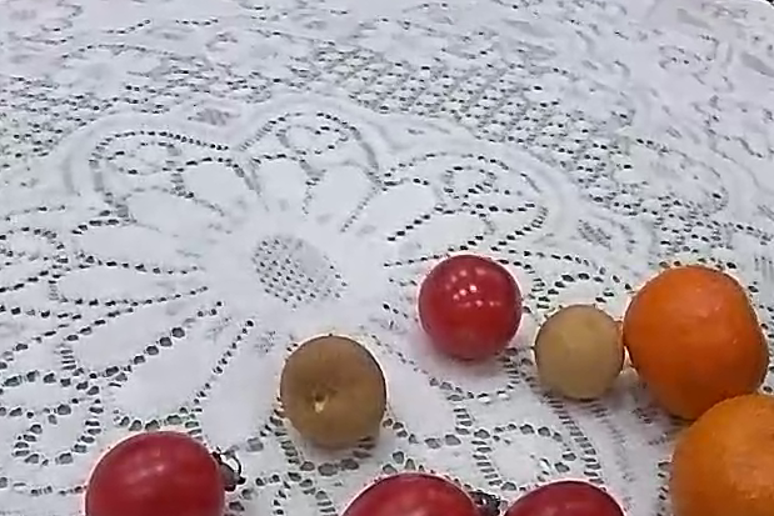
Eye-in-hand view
> Which side of the red fruit at (x=468, y=301) needs a block so the small brown kiwi-like fruit at (x=335, y=391) can't slide sideways into it, left or right, from the camera's view?
left
> After a horizontal flip of the image, would the small brown kiwi-like fruit at (x=335, y=391) sit on the left side of the red fruit at (x=468, y=301)?
no
